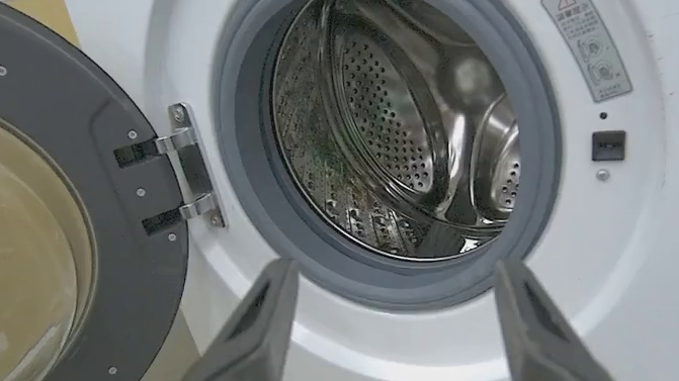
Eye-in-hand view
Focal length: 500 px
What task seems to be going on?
The gripper seems to be reaching toward the open washer, perhaps to load or unload it.

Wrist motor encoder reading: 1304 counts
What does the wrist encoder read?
1304 counts

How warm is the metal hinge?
Can't tell from the photo.

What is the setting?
The camera is facing the front of an open front-loading washing machine.

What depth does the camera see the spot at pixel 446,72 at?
The camera is 779 mm from the spot at pixel 446,72.

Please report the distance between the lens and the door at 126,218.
Maybe 515 mm.

